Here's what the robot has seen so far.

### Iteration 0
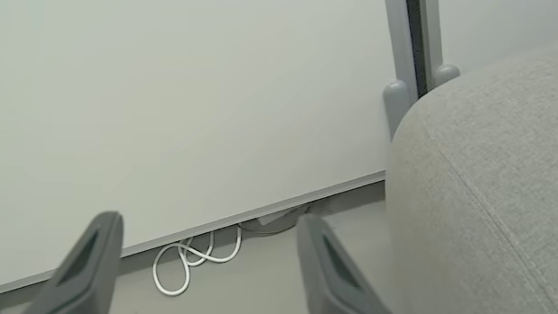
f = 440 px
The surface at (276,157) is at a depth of 79.2cm.
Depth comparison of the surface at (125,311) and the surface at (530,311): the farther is the surface at (125,311).

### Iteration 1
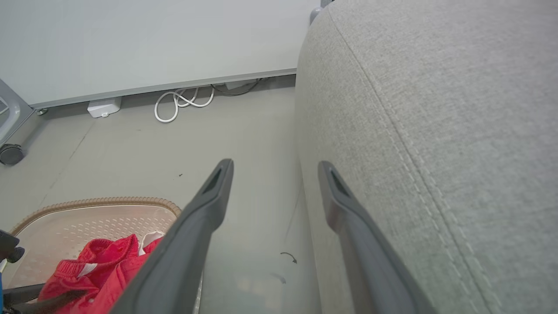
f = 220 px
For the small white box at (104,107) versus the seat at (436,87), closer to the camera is the seat.

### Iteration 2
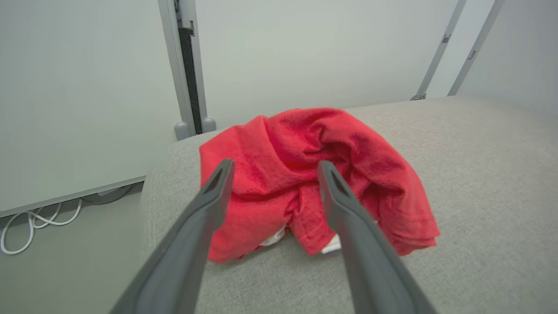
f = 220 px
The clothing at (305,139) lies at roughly 17.7cm from the camera.
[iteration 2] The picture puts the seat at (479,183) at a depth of 28.9cm.
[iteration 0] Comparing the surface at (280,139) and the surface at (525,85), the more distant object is the surface at (280,139).
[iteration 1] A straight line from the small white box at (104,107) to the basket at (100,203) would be 52.8cm long.
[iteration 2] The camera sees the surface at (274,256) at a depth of 19.8cm.
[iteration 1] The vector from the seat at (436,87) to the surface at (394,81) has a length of 2.7cm.
